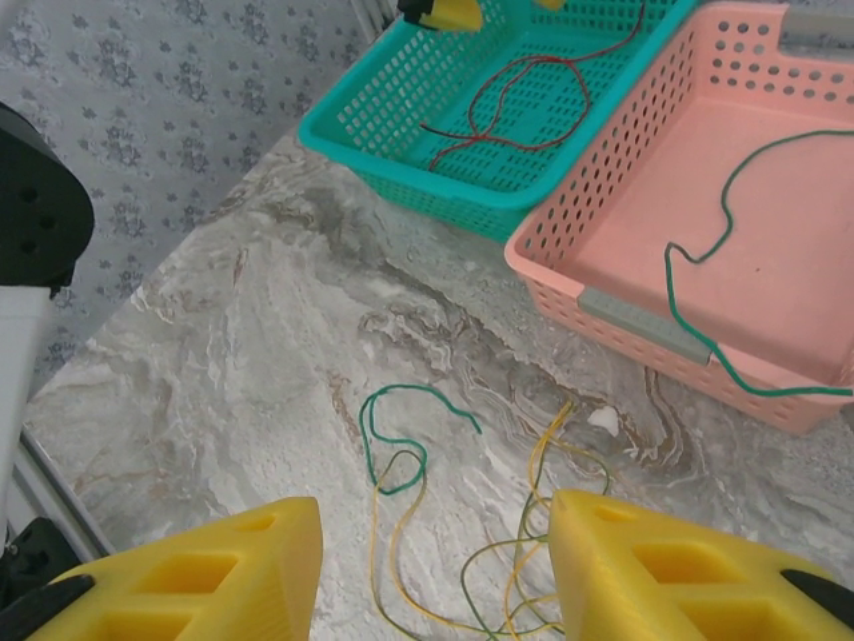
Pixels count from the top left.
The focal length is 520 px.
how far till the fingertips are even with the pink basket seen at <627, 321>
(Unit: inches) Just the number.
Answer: 7.8
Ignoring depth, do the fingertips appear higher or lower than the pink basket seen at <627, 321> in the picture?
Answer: lower
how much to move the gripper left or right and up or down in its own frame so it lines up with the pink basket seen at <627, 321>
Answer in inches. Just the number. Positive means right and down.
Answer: +4.5, +2.2
